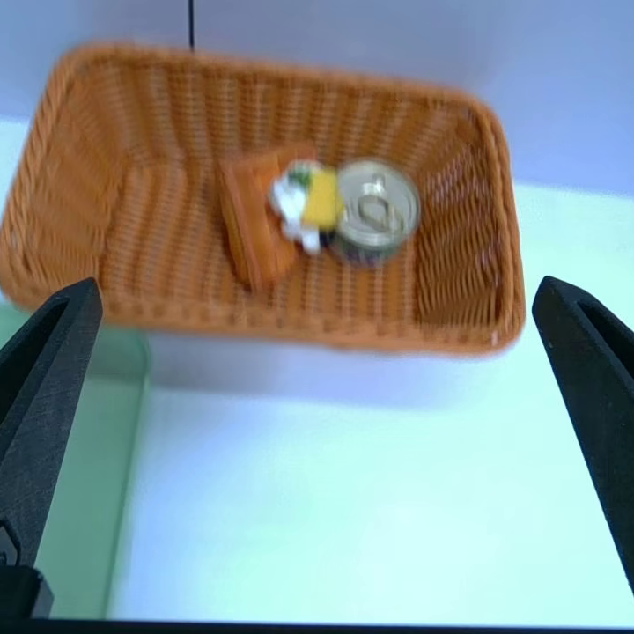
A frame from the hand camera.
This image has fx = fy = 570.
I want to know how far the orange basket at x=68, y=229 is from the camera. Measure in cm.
36.2 cm
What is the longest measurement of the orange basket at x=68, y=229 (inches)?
11.8 in
